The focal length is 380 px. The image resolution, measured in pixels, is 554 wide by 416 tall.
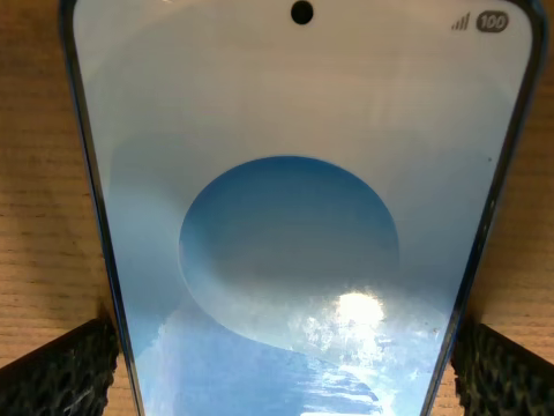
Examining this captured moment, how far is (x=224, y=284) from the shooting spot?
0.259 ft

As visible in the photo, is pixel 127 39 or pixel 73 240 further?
pixel 73 240

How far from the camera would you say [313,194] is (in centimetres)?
6.9

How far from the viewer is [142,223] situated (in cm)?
7.4

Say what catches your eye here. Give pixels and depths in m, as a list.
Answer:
- phone (297, 232): 0.072 m

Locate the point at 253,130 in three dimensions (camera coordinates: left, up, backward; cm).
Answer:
(0.4, 1.3, -6.4)

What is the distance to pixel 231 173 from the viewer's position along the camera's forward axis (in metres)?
0.068

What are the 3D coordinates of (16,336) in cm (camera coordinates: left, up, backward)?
(6.7, -3.3, -9.8)

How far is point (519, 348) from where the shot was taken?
75mm

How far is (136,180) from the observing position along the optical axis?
0.070 metres

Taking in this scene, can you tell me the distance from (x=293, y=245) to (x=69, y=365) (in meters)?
0.053

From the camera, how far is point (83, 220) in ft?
0.270

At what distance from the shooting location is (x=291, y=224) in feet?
0.236

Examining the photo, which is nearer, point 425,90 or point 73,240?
point 425,90

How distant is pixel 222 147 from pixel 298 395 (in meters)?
0.064

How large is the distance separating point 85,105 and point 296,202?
4.0 centimetres
